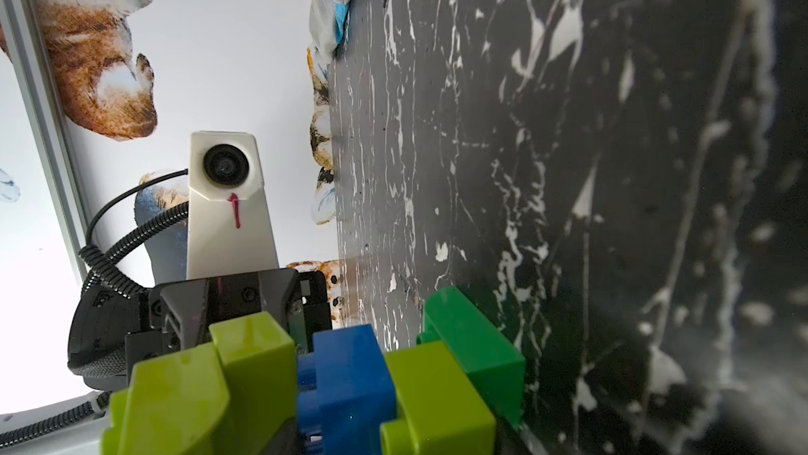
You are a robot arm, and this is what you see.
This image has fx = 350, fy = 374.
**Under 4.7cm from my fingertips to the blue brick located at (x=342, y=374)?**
Yes

